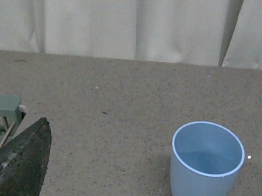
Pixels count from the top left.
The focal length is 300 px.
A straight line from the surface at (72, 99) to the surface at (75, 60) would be 137 millimetres long.
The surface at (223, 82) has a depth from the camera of 605 millimetres.
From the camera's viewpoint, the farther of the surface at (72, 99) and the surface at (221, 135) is the surface at (72, 99).
